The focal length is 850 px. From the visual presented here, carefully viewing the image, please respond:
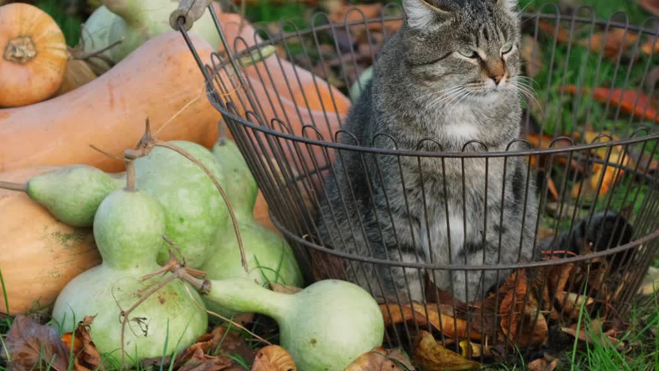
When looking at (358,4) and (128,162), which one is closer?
(128,162)

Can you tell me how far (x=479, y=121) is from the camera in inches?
97.3

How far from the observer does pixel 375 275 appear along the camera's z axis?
257 cm

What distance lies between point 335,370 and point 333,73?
2.28 metres

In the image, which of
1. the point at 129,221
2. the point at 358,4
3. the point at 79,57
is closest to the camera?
the point at 129,221

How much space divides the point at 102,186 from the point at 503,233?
1.20 meters

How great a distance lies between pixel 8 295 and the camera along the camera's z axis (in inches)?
97.7

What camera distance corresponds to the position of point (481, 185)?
2.50 meters

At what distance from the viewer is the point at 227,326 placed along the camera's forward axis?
247 cm

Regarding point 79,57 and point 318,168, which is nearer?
point 318,168

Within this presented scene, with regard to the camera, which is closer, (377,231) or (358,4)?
(377,231)

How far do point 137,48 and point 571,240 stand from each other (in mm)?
1692

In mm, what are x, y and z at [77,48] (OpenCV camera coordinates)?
(-941, -511, 3162)

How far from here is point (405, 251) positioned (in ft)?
8.40

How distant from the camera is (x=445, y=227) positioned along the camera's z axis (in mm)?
2510

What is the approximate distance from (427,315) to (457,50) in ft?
2.52

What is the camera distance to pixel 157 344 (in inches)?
88.9

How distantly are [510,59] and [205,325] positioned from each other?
1202 mm

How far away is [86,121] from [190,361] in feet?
3.47

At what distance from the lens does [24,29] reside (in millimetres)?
3025

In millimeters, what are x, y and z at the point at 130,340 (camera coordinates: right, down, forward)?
(-521, 406, 2223)

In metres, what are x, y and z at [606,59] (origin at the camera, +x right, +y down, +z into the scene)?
(1.36, -0.62, 4.20)

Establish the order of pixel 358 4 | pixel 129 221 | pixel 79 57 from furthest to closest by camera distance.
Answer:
pixel 358 4
pixel 79 57
pixel 129 221
